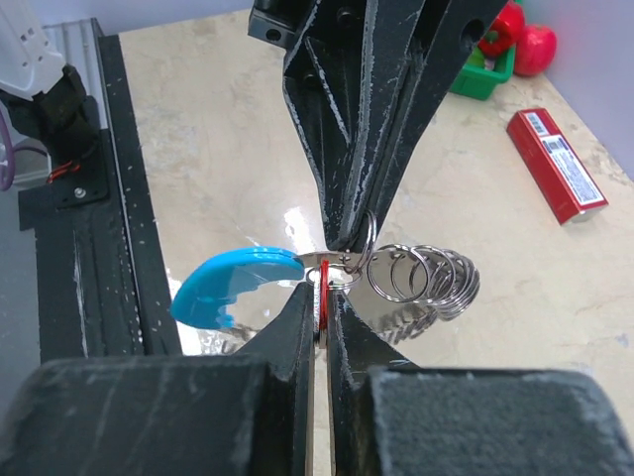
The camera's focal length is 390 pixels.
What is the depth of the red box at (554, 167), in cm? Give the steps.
True size ~ 19.2 cm
Edge pixels: (517, 112), (588, 218)
Size in the image = sqrt((588 - 517)**2 + (218 - 112)**2) = 128 px
Depth = focal length * true size / size in the image = 390 * 19.2 / 128 = 58.5 cm
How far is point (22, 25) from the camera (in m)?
0.378
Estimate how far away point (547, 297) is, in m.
0.510
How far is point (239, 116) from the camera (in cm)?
62.1
